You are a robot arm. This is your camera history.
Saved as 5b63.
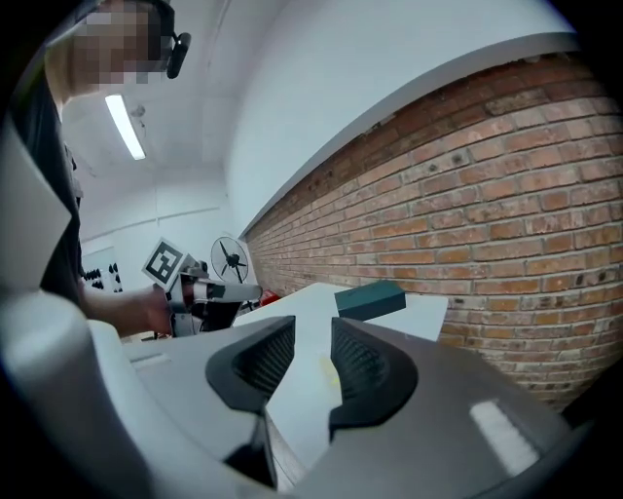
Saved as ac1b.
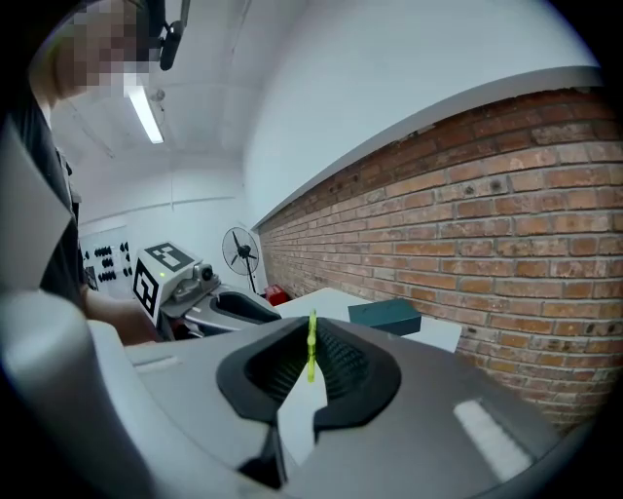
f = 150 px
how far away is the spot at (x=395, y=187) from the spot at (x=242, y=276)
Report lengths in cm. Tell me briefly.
The distance is about 290.8 cm.
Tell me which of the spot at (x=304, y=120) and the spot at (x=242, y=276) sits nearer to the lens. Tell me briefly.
The spot at (x=304, y=120) is closest.
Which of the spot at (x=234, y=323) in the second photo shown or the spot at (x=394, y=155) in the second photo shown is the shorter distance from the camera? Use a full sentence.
The spot at (x=234, y=323) in the second photo shown is closer.
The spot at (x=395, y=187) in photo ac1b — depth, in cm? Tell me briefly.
Close to 50.5 cm.
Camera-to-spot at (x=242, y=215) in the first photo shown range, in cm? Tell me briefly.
187.6 cm or so.
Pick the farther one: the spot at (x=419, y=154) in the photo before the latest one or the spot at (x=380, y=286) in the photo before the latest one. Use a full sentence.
The spot at (x=380, y=286) in the photo before the latest one is more distant.
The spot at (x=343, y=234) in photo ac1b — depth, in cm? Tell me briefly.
The depth is 80.7 cm.
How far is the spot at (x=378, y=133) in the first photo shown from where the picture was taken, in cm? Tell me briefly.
It's about 46.2 cm away.
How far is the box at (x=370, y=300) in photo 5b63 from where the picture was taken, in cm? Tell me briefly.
45.7 cm.
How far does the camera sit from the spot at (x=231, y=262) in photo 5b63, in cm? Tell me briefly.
210.7 cm or so.
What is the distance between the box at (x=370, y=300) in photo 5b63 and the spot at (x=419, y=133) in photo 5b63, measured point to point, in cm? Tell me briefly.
59.5 cm or so.
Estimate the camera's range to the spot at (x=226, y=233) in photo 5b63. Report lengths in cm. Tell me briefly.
261.3 cm.
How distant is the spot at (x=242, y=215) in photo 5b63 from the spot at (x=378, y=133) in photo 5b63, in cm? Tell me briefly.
About 187.2 cm.
